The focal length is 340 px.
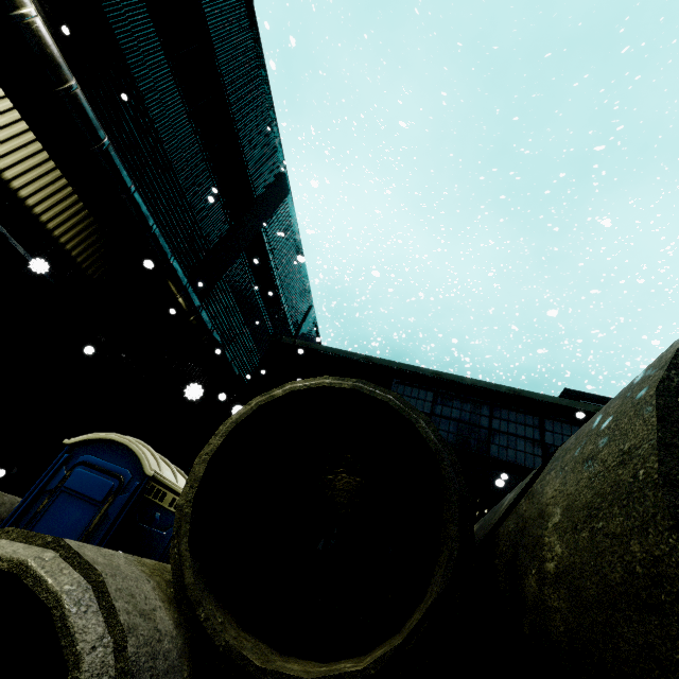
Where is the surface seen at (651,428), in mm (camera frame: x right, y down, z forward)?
(935, 265, 1016)

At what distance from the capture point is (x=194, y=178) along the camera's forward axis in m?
9.95

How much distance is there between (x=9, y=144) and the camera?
585 cm

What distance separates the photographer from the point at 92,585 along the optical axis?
163 cm

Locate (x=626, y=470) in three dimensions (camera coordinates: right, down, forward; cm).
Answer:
(90, 41, 107)

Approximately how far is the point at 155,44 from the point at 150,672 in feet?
36.7

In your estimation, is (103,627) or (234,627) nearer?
(103,627)

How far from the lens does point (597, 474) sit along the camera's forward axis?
1.24 metres

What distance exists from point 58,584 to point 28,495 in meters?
3.99

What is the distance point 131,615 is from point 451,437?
7.83m

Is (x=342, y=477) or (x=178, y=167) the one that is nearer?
(x=342, y=477)

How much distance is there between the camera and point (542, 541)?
1.52 metres

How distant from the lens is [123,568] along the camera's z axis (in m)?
1.93

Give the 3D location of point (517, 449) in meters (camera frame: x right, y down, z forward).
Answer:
(4.24, 2.62, 8.09)

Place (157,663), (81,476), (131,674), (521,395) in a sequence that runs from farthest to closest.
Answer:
(521,395) → (81,476) → (157,663) → (131,674)

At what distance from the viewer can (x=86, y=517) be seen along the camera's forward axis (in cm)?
417

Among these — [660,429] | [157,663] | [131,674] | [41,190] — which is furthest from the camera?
[41,190]

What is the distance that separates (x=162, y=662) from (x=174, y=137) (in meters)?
10.7

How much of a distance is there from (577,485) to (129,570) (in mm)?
2378

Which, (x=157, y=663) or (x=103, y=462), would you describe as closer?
(x=157, y=663)

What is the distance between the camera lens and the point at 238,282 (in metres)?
13.1

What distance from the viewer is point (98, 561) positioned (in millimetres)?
1778

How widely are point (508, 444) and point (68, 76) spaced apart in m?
11.0
